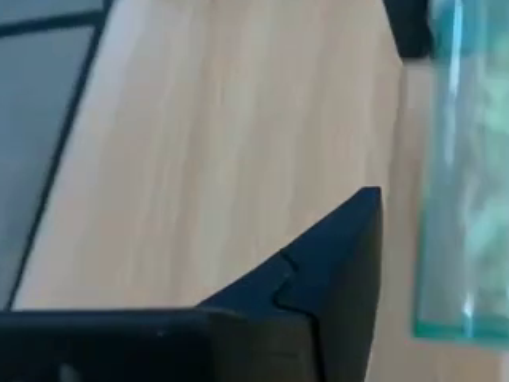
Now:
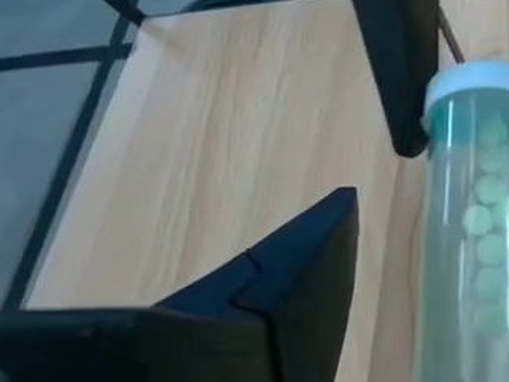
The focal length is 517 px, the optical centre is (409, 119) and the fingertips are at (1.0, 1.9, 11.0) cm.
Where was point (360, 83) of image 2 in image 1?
[355, 28]
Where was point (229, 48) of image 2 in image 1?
out of view
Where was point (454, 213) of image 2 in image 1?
[460, 121]
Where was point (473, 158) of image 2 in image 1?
[483, 63]
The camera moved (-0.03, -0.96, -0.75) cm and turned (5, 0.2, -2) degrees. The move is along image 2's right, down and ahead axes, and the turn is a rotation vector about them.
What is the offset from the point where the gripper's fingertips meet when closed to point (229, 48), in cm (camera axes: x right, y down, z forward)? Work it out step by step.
Match in image 1: out of view, so can't triangulate
Estimated depth ≈ 30.3 cm
Right of the camera = (x − centre x) × depth ÷ focal length = (229 − 409) × 30.3 ÷ 517 = -10.5 cm
Down from the camera = (y − centre y) × depth ÷ focal length = (48 − 119) × 30.3 ÷ 517 = -4.2 cm
Offset = (right, down, depth) − fingertips = (-10.5, -4.2, 30.3) − (1.0, 1.9, 11.0) = (-11.5, -6.1, 19.3) cm
Between the fingers? no
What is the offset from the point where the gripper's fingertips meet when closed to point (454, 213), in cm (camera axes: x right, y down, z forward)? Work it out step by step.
Match in image 1: (460, 121)
Lens distortion: small
Corrected for the turn = (460, 121) rotated by (-5, -0.2, 2) degrees = (458, 168)
Shift in y = 168 − 213 = -45 px
Pixels from centre = 168 − 119 = 49 px
Depth = (focal length × move down − pixels from centre × move ahead) ÷ shift = (517 × (-0.96) − 49 × (-0.75)) ÷ (-45) = (-496.32 − (-36.75)) ÷ (-45) = -459.57 ÷ (-45) = 10.2 cm
Right of the camera = (x − centre x) × depth ÷ focal length = (454 − 409) × 10.2 ÷ 517 = 0.9 cm
Down from the camera = (y − centre y) × depth ÷ focal length = (213 − 119) × 10.2 ÷ 517 = 1.9 cm
Offset = (right, down, depth) − fingertips = (0.9, 1.9, 10.2) − (1.0, 1.9, 11.0) = (-0.1, 0.0, -0.8) cm
Between the fingers? yes
